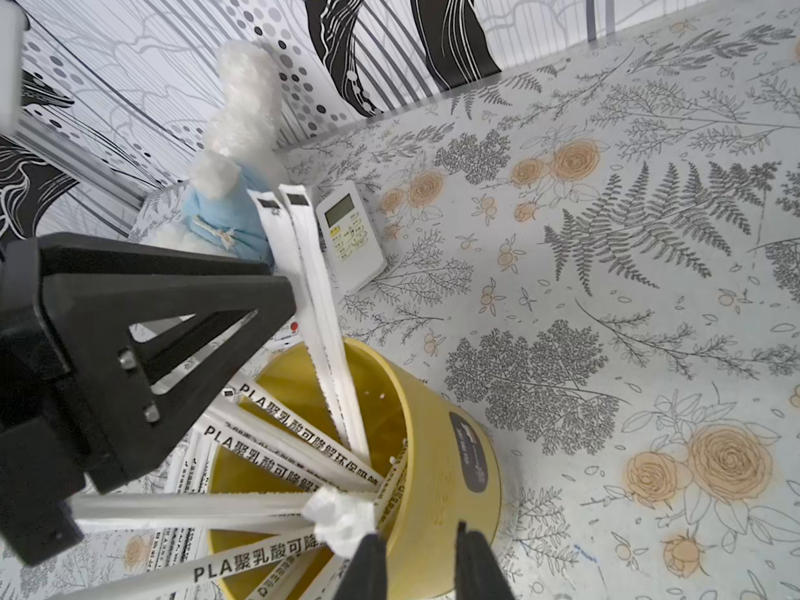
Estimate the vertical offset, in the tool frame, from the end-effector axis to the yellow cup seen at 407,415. Down: 2.9 centimeters.
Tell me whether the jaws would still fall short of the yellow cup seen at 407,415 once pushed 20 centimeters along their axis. No.
